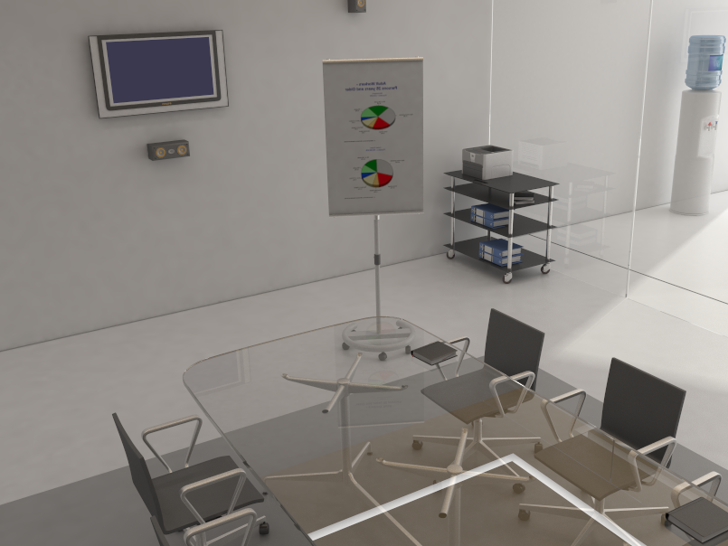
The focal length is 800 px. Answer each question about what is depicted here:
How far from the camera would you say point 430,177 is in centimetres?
770

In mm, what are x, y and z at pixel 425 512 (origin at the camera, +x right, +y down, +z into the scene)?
(223, 867, 2913)

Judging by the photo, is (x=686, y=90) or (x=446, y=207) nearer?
(x=686, y=90)

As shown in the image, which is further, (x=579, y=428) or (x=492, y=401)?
(x=492, y=401)

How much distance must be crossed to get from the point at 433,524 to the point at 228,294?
4391 mm

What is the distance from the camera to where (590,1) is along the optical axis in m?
6.45

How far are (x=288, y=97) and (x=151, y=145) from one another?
1.25 m

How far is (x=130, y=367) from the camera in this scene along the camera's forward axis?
5774 millimetres

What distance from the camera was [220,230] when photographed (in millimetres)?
6739

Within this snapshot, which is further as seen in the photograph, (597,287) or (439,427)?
(597,287)

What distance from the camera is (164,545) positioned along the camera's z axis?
8.76 ft

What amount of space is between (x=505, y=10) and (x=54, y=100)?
4.03m

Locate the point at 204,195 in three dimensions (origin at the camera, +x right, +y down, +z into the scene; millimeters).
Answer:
(-1301, -633, 6581)

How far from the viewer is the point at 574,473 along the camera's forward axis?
3112 mm

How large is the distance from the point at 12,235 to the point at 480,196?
12.8 feet

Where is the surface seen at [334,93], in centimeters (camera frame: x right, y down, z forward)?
(-20, -119, 530)

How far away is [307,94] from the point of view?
6801 mm

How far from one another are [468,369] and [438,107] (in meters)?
4.08

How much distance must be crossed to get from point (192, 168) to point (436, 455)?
3944mm

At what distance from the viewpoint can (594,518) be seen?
2846mm

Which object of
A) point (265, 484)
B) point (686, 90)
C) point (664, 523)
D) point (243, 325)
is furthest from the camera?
point (243, 325)

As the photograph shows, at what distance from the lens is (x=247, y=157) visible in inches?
263

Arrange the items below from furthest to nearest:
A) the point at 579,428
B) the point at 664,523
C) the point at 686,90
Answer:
the point at 686,90 > the point at 579,428 > the point at 664,523
